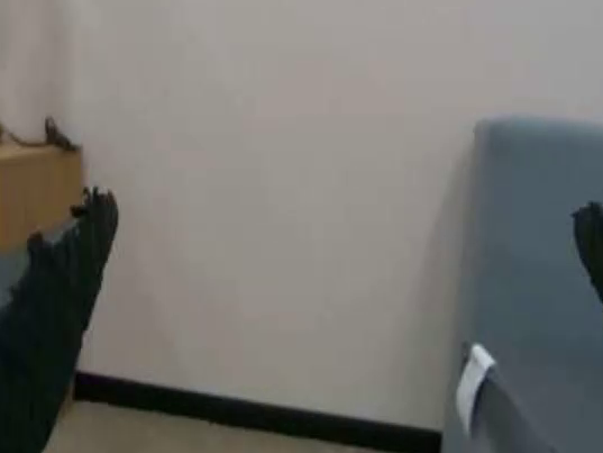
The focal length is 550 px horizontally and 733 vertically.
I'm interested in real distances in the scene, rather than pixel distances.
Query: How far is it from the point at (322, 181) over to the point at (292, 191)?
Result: 0.067 m
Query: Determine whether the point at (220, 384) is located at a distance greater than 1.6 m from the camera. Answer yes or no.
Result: no
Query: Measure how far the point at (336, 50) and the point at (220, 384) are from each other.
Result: 0.609 m
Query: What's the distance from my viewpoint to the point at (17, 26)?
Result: 1.183 m
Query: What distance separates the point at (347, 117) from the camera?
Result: 1.156 m
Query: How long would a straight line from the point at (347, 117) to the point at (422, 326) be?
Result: 0.378 m
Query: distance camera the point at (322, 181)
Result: 1.174 m
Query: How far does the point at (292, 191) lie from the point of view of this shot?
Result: 1.180 m
